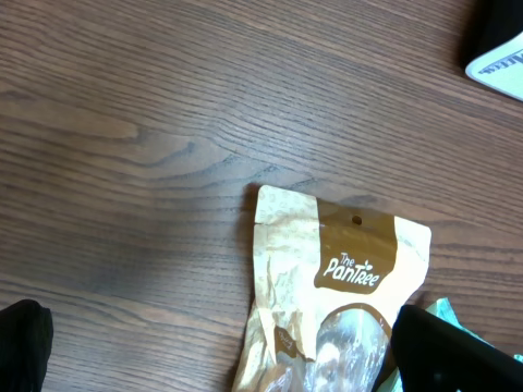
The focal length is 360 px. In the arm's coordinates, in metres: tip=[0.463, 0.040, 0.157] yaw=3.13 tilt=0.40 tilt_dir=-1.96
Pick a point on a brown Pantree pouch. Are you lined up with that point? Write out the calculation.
Brown Pantree pouch: at (330, 294)
Going straight down, the gripper lands at: (181, 224)
Error right in the picture ~ 0.100 m
Error up in the picture ~ -0.045 m
Picture right, in the arm's axes = (cos(yaw), sin(yaw)) = (cos(3.13), sin(3.13)) = (-1.000, 0.012)
Picture up, in the arm's axes = (-sin(yaw), cos(yaw)) = (-0.012, -1.000)
Move = error right * picture right + error up * picture up = 0.100 * (-1.000, 0.012) + (-0.045) * (-0.012, -1.000) = (-0.099, 0.046) m
New position = tip + move = (0.463, 0.040) + (-0.099, 0.046) = (0.364, 0.086) m
Distance to move = sqrt((-0.099)**2 + 0.046**2) = 0.109 m
Lined up (within 0.02 m)? 0.109 >= 0.02, so no
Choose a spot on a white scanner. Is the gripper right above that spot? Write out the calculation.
White scanner: at (521, 54)
Going straight down, the gripper lands at: (181, 224)
Error right in the picture ~ 0.220 m
Error up in the picture ~ 0.118 m
Picture right, in the arm's axes = (cos(yaw), sin(yaw)) = (cos(3.13), sin(3.13)) = (-1.000, 0.012)
Picture up, in the arm's axes = (-sin(yaw), cos(yaw)) = (-0.012, -1.000)
Move = error right * picture right + error up * picture up = 0.220 * (-1.000, 0.012) + 0.118 * (-0.012, -1.000) = (-0.221, -0.115) m
New position = tip + move = (0.463, 0.040) + (-0.221, -0.115) = (0.242, -0.075) m
Distance to move = sqrt((-0.221)**2 + (-0.115)**2) = 0.249 m
Lined up (within 0.02 m)? 0.249 >= 0.02, so no
